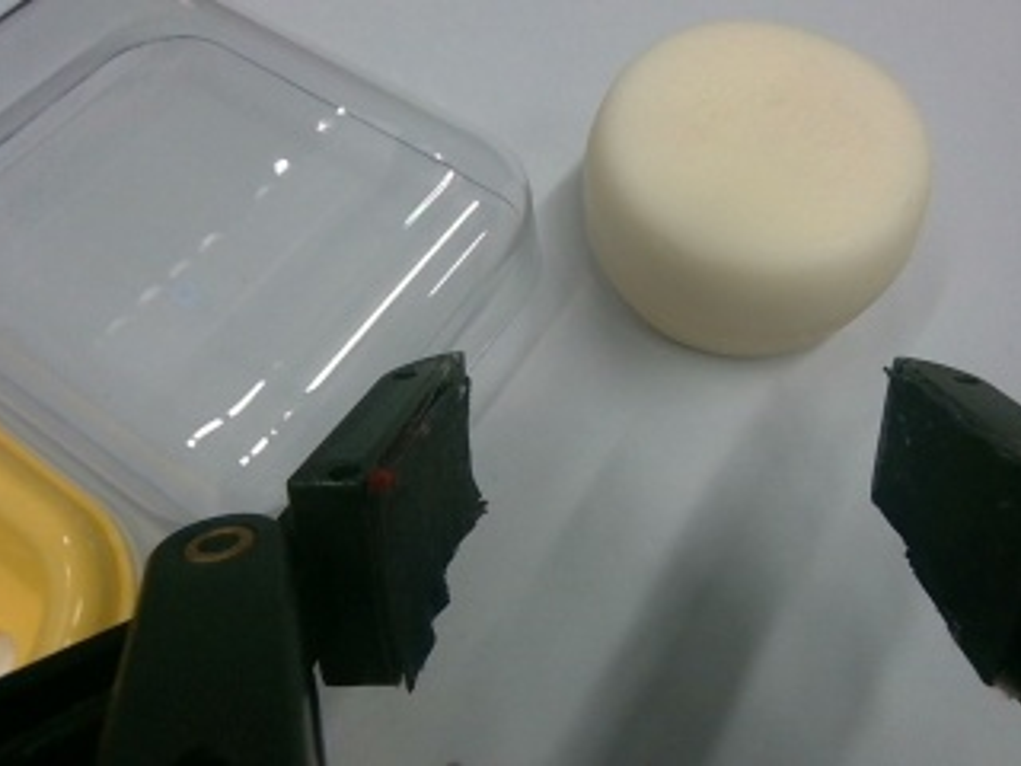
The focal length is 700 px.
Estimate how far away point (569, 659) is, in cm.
12.4
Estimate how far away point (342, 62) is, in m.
0.182
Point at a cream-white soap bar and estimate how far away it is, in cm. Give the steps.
Position in the image: (760, 161)
Opposite edges: (590, 136), (911, 243)
Size in the image = sqrt((911 - 590)^2 + (243 - 136)^2) = 338 px
True size ≈ 6.1 cm
Distance from the camera = focal length * true size / size in the image = 700 * 6.1 / 338 = 12.6 cm
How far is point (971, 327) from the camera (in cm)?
15.1
